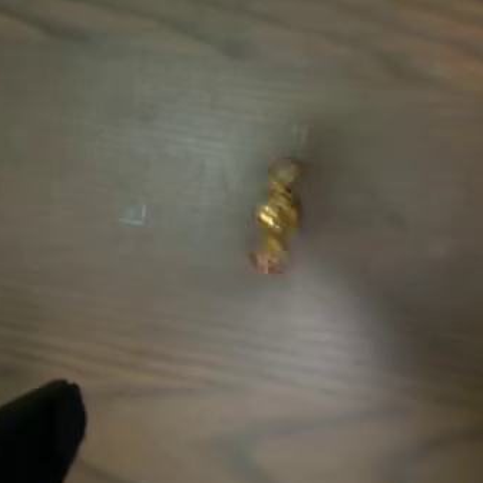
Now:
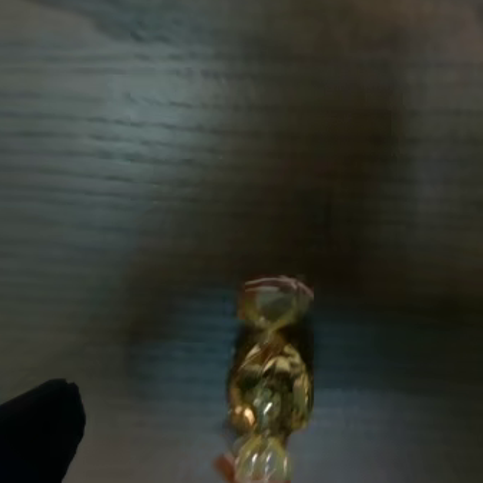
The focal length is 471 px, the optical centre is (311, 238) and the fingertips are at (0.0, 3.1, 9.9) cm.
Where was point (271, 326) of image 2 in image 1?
[281, 182]
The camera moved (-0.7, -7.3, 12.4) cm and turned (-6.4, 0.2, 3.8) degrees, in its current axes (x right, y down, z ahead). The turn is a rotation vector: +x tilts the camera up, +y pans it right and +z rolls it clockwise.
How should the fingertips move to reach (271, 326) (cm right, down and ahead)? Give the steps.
Same point in image 1: (281, 182)
Lens distortion: small
With the camera's turn undone = (281, 182) rotated by (6.4, -0.2, -3.8) degrees = (273, 130)
Parallax in y = 130 - 326 = -196 px
Pixels from centre = 130 - 238 = -108 px
Depth = (focal length * move down - pixels from centre * move ahead) / parallax = (471 * (-7.3) - (-108) * 12.4) / (-196) = (-3438.3 - (-1339.2)) / (-196) = -2099.1 / (-196) = 10.7 cm
Right of the camera = (x - centre x) * depth / focal length = (271 - 311) * 10.7 / 471 = -0.9 cm
Down from the camera = (y - centre y) * depth / focal length = (326 - 238) * 10.7 / 471 = 2.0 cm
Offset = (right, down, depth) - fingertips = (-0.9, 2.0, 10.7) - (0.0, 3.1, 9.9) = (-0.9, -1.1, 0.8) cm
Between the fingers? maybe
